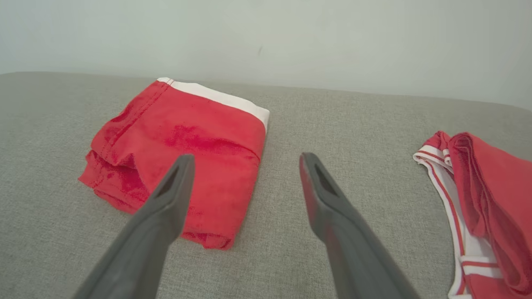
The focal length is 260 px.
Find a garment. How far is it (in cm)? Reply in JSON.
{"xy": [181, 134], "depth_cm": 26.6}
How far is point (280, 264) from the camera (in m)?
0.210
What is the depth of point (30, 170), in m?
0.292
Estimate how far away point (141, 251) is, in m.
0.067
